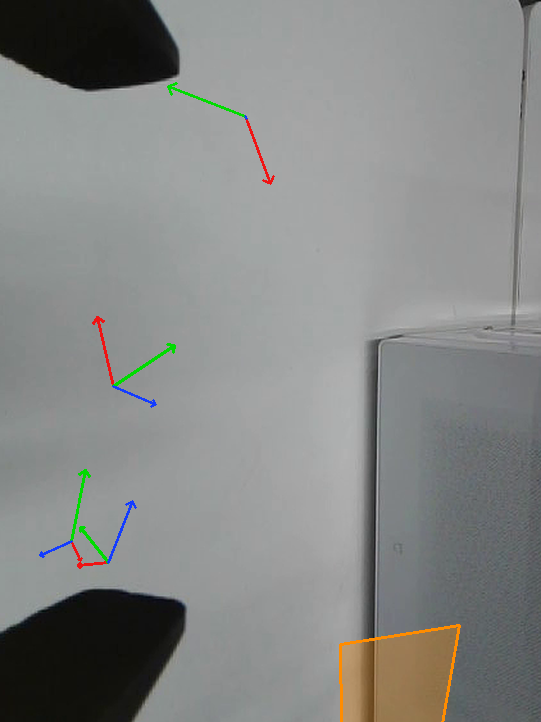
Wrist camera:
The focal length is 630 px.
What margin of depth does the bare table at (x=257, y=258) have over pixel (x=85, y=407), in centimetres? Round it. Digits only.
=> 7
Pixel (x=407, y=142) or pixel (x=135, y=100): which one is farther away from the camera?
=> pixel (x=407, y=142)
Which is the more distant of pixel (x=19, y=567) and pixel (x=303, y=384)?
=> pixel (x=303, y=384)
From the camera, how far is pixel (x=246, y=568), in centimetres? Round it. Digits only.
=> 46
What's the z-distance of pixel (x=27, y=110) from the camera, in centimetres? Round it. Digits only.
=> 34
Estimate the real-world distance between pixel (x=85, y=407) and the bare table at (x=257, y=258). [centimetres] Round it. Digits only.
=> 16
